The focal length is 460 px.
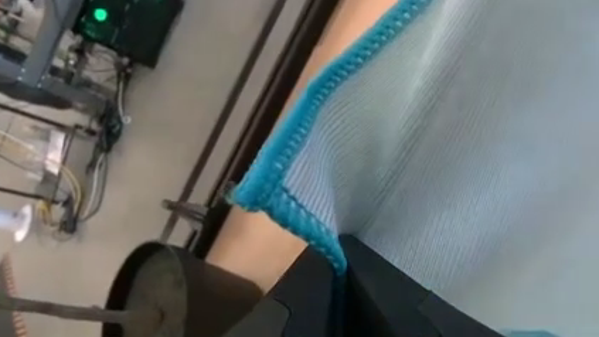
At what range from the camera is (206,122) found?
215.0 centimetres

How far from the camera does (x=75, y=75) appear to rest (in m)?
2.834

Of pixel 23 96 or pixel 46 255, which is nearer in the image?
pixel 23 96

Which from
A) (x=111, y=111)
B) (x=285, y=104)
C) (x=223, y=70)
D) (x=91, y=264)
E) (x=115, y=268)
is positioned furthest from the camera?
(x=111, y=111)

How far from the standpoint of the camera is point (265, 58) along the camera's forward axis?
1.963m

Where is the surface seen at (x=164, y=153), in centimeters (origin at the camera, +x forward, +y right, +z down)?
(233.8, -69.2, -7.5)

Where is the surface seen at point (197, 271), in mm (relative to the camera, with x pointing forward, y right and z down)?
(345, -78, 78)

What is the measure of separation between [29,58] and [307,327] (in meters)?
3.004

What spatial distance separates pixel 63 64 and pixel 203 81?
113.6 cm

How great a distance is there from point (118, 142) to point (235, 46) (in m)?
1.086

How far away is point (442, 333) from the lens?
0.061 metres

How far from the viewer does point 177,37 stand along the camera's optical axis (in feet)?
8.510

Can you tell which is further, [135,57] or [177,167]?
[135,57]

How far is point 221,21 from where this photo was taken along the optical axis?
2.298 m

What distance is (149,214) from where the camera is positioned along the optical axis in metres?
2.274

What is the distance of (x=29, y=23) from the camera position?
8.584 feet

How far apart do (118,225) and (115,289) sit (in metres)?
2.255

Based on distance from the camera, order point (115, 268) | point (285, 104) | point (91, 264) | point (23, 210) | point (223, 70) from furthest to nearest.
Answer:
point (23, 210)
point (91, 264)
point (115, 268)
point (223, 70)
point (285, 104)

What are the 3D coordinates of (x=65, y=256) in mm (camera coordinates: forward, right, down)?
(2835, -1477, 560)

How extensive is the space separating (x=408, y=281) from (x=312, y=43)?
394 mm

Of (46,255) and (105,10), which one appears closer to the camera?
(105,10)

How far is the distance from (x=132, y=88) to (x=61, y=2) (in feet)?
2.006

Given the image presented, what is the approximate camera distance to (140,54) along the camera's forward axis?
2.615 m
